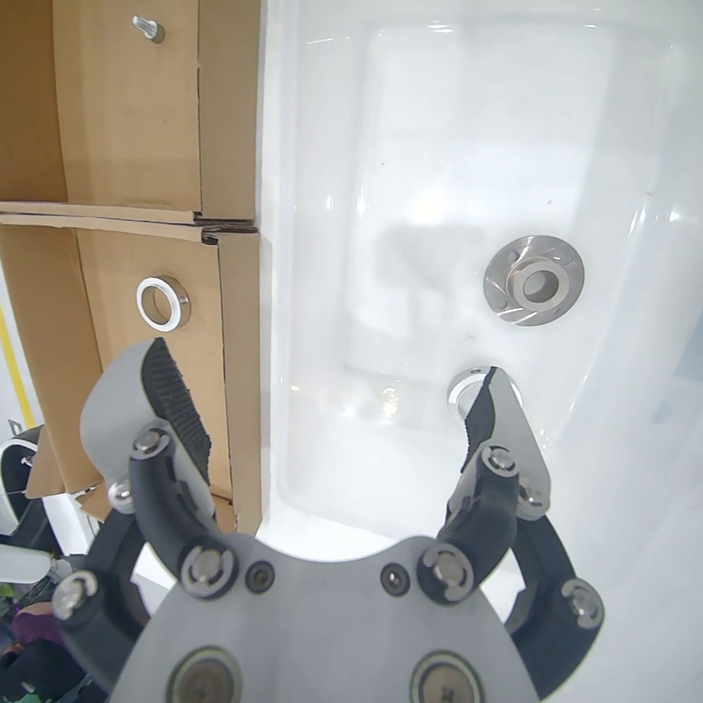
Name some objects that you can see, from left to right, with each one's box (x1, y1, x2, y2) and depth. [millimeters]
metal bolt: [52, 571, 98, 620]; 61 mm
metal bolt: [132, 15, 165, 43]; 205 mm
metal bolt: [134, 430, 161, 454]; 76 mm
silver metal ring: [136, 276, 191, 332]; 271 mm
metal bolt: [190, 549, 222, 584]; 58 mm
metal bolt: [433, 552, 467, 586]; 57 mm
silver metal ring: [447, 365, 523, 426]; 226 mm
silver metal ring: [484, 236, 585, 326]; 185 mm
metal bolt: [489, 447, 515, 471]; 80 mm
metal bolt: [561, 578, 604, 630]; 59 mm

